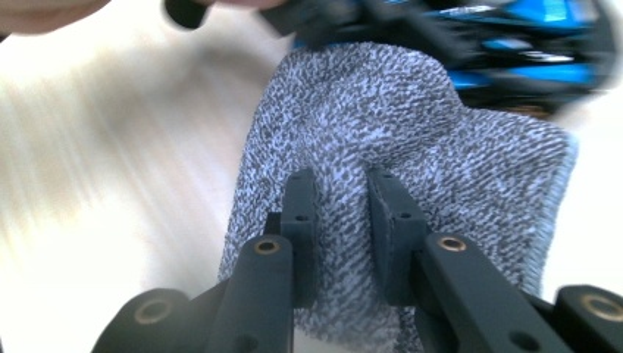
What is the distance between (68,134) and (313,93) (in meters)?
0.17

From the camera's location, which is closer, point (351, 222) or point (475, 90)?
point (351, 222)

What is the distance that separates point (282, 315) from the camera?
0.05 metres

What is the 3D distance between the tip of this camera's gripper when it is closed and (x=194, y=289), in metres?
0.08

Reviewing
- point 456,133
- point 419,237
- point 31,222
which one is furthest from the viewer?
point 31,222

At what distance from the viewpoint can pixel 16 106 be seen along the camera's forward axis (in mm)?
198

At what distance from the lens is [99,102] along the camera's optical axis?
0.19 metres

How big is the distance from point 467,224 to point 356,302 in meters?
0.04

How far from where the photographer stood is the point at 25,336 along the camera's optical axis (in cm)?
14.4

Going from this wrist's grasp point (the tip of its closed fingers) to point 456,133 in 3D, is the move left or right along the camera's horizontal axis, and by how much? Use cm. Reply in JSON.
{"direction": "right", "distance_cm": 3.2}

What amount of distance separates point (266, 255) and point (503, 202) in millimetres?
62

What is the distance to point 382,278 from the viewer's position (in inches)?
2.87

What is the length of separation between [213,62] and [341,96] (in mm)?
132

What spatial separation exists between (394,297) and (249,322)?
0.122ft

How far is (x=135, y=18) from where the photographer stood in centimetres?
21.8

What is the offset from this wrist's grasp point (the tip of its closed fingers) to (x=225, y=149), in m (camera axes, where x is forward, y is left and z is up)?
(0.059, 0.055, 0.021)

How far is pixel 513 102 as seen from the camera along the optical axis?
143 millimetres

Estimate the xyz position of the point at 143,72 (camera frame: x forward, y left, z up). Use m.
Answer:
(0.198, 0.105, 0.064)

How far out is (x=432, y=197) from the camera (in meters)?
0.09

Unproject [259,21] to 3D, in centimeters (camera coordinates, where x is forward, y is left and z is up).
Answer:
(20.5, 3.3, 9.9)

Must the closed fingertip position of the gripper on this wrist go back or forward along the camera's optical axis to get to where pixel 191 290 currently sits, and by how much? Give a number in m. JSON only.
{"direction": "forward", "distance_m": 0.032}

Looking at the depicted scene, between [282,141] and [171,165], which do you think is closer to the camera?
[282,141]

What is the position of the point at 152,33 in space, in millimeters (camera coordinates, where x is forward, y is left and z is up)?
(211, 106, 95)

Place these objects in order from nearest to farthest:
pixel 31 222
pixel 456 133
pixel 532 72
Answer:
pixel 456 133
pixel 532 72
pixel 31 222

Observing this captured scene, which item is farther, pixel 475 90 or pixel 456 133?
pixel 475 90

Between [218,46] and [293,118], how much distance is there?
0.431 feet

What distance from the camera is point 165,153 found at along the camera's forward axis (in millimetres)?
174
